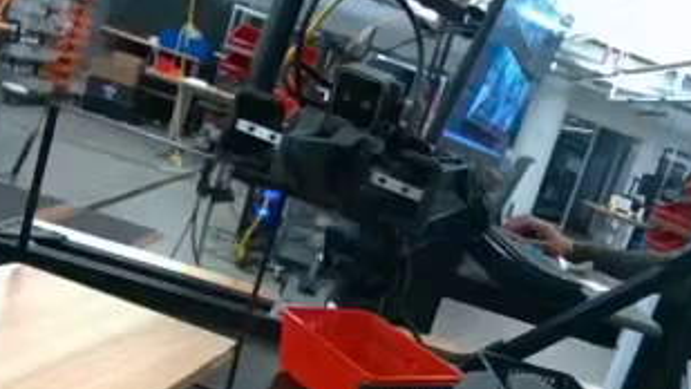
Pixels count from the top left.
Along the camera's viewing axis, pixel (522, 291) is 0.74 metres out.
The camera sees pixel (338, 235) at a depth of 0.76 metres.
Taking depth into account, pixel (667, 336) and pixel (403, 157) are 0.34 metres apart.
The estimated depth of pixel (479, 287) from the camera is 0.75 metres.
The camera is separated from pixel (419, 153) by 0.71 metres.
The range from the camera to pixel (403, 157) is 0.71 metres.
